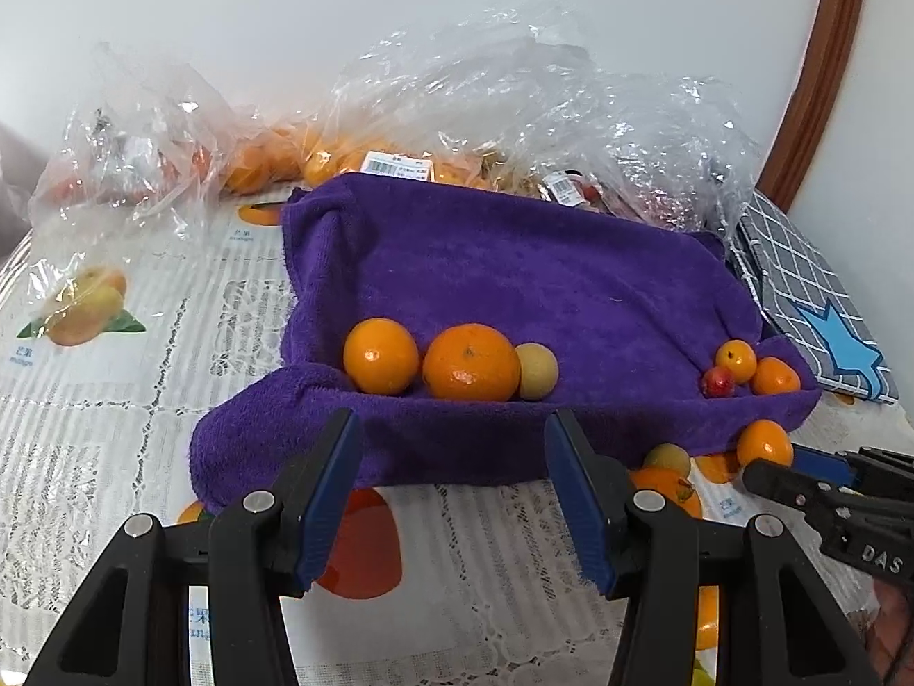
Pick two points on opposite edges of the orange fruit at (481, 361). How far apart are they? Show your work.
True span ~ 4.1 cm
Edge pixels: (424, 360), (519, 363)
Span in pixels = sqrt((519 - 424)**2 + (363 - 360)**2) = 95 px
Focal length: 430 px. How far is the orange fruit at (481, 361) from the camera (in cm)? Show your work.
Depth = focal length * true span / span in pixels = 430 * 4.1 / 95 = 18.6 cm
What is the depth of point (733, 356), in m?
0.239
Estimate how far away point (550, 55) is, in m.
0.393
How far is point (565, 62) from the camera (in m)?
0.397
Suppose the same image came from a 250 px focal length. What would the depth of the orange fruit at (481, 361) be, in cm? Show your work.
Depth = focal length * true span / span in pixels = 250 * 4.1 / 95 = 10.8 cm
